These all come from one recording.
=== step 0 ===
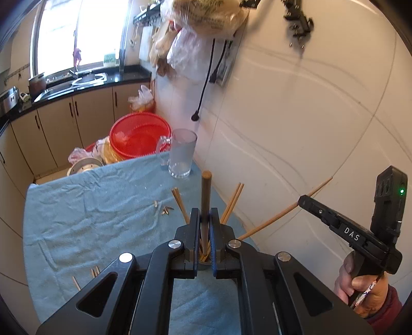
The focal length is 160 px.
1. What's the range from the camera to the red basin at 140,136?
88.2 centimetres.
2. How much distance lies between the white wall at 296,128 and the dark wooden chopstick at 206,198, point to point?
36.7 centimetres.
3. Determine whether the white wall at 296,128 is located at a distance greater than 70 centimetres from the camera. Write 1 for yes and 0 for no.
0
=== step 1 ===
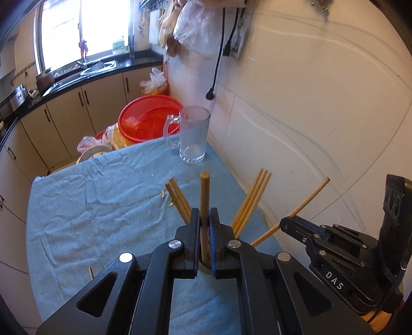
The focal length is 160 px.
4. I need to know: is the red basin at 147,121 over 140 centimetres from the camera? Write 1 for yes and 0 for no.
0
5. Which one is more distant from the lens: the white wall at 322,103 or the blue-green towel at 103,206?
The blue-green towel.
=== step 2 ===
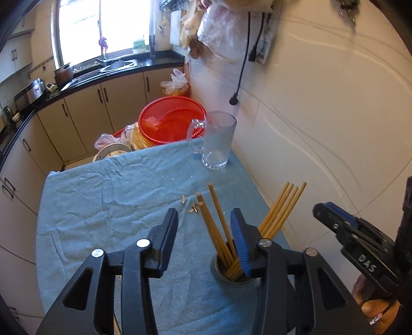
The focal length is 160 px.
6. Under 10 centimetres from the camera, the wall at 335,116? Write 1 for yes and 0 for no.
0
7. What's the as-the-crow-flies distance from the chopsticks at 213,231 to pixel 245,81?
53.6 centimetres.
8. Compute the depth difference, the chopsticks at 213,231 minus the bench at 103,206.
-15.9 centimetres.
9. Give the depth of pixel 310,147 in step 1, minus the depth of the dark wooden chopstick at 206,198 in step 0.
20.8 centimetres.
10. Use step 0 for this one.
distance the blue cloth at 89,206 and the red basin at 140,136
59.9 centimetres.
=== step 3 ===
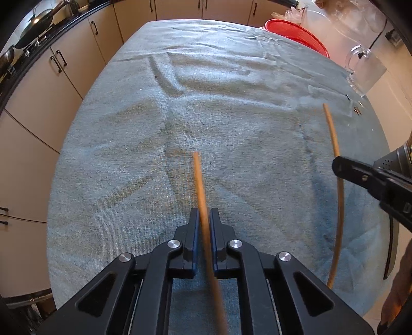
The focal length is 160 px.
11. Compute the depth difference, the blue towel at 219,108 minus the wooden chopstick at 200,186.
3.1 centimetres.
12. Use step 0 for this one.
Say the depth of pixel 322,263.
33.7 centimetres.
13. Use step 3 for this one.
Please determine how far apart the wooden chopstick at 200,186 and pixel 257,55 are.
25.9 centimetres.
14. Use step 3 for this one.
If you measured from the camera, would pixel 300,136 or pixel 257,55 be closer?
Pixel 300,136.
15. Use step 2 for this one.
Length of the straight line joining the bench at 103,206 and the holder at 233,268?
34.7 centimetres.
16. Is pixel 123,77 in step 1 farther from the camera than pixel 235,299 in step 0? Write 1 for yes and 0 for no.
1
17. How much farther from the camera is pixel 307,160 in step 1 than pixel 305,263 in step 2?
27.3 centimetres.
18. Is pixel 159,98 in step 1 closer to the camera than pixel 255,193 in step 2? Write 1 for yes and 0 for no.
0
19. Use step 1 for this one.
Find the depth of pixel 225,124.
61.0 centimetres.
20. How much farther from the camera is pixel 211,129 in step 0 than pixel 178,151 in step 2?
16.1 centimetres.
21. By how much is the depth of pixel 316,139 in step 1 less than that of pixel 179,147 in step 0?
16.4 centimetres.
